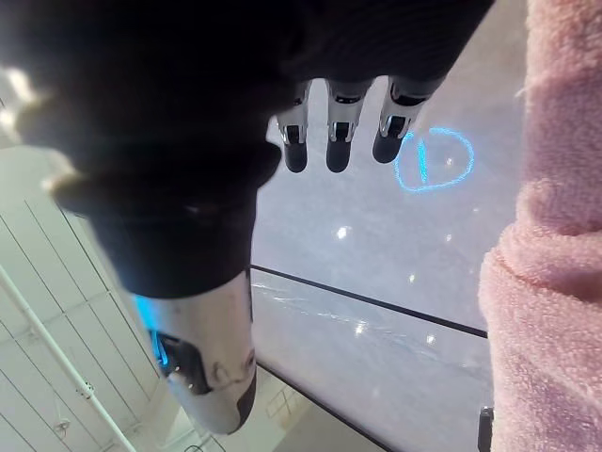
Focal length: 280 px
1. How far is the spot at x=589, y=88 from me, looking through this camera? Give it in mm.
Approx. 80 mm.
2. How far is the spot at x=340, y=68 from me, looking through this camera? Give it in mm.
Approx. 63 mm.
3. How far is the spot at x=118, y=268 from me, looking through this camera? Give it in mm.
Approx. 57 mm.
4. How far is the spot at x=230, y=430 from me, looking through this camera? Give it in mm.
Approx. 74 mm.
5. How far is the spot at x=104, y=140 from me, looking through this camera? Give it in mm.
Approx. 44 mm.
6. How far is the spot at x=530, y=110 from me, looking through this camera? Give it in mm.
Approx. 103 mm.
